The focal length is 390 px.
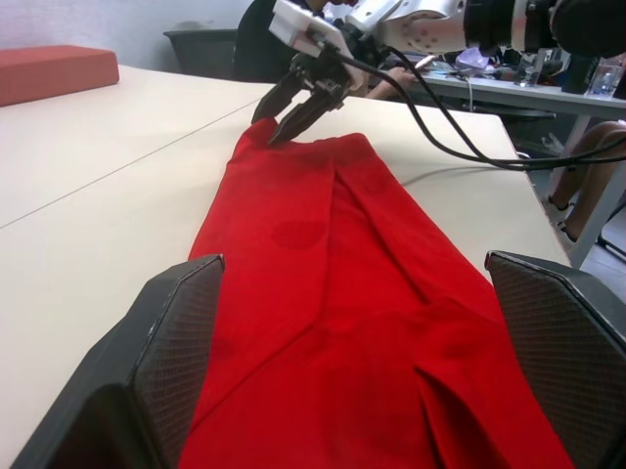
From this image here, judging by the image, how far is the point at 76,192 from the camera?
0.321 meters

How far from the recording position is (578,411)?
0.216 feet

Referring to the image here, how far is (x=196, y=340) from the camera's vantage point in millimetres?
79

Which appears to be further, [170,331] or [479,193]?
[479,193]

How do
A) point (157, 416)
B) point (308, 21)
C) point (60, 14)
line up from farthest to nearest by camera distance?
point (60, 14) → point (308, 21) → point (157, 416)

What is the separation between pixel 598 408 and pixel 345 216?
0.238m

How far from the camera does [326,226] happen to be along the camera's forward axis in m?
0.275

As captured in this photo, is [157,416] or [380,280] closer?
[157,416]

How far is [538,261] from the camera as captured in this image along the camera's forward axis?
87 millimetres

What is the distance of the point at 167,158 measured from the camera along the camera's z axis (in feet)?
1.302

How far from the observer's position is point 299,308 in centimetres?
20.5

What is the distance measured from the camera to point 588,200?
1.148m

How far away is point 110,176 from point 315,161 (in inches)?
7.46

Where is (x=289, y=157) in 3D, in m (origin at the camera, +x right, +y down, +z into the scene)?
(-0.021, -0.074, 0.372)

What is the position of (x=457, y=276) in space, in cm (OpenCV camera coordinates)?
(9.2, 2.6, 24.2)

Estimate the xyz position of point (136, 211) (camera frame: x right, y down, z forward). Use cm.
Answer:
(-13.6, -1.8, 30.1)

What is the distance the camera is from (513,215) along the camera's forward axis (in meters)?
0.339

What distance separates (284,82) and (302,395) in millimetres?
328

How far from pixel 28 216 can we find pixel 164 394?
0.291m

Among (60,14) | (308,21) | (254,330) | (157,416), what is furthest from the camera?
(60,14)

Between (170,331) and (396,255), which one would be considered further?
(396,255)

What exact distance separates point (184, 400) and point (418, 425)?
116 mm

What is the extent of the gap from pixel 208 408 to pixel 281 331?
4.9cm
